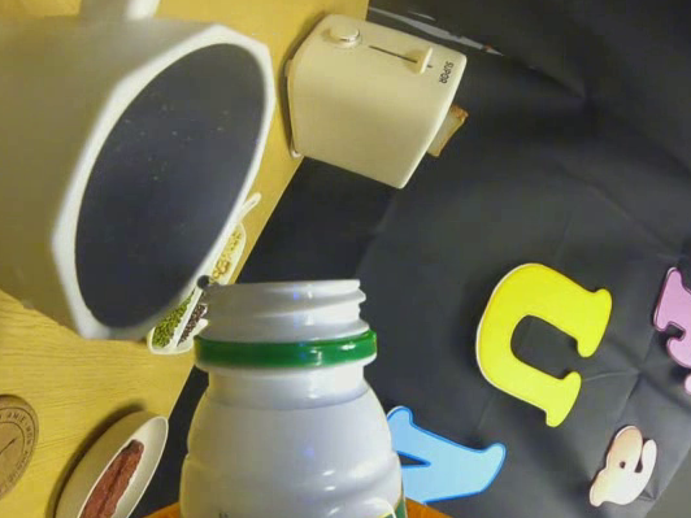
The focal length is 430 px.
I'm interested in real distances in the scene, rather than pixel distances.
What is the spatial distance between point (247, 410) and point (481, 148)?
0.77 meters

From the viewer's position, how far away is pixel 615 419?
0.69 meters

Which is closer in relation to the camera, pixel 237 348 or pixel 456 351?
pixel 237 348

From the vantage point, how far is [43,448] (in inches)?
7.76

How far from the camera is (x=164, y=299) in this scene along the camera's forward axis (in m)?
0.10

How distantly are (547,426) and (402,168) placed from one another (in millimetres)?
595

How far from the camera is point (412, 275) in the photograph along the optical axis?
0.70m

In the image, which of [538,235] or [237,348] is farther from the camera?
[538,235]

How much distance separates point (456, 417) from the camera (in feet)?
2.19

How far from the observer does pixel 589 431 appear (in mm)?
681

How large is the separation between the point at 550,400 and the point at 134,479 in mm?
698

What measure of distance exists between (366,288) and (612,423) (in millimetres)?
605

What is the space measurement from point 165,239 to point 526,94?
88.7 cm

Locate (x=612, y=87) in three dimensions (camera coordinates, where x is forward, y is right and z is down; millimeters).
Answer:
(702, 568, -449)

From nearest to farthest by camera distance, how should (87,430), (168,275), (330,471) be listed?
(330,471), (168,275), (87,430)

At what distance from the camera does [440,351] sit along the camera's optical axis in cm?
68.5

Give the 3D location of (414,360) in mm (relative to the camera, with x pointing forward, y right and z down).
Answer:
(680, 118, 188)

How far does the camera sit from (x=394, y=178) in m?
0.51

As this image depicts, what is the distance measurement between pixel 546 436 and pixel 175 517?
0.77m

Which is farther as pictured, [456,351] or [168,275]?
[456,351]

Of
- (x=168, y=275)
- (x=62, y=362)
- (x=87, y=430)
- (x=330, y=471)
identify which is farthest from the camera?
(x=87, y=430)

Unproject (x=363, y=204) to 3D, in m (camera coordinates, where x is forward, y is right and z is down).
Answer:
(0.714, 0.030, -0.107)

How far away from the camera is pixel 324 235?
701mm
